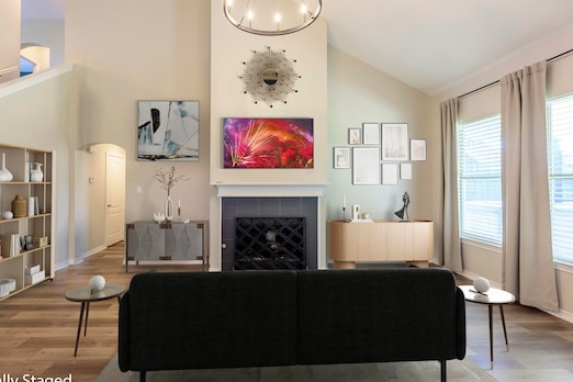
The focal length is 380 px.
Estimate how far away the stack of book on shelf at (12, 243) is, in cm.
418.0
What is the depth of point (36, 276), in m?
4.578
